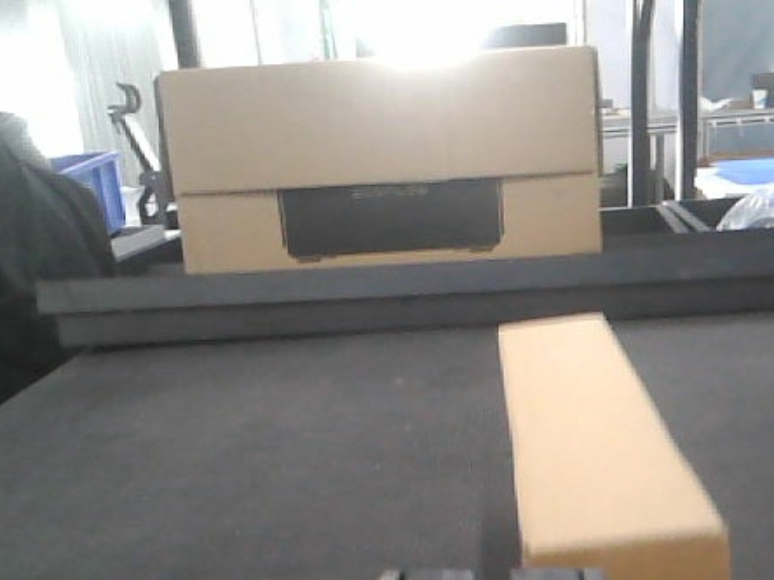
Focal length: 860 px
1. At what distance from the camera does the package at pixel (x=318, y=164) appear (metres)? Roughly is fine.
Around 0.95 m
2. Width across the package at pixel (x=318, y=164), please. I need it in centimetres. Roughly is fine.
Around 22 cm
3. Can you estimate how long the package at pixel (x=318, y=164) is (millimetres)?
Around 472 mm
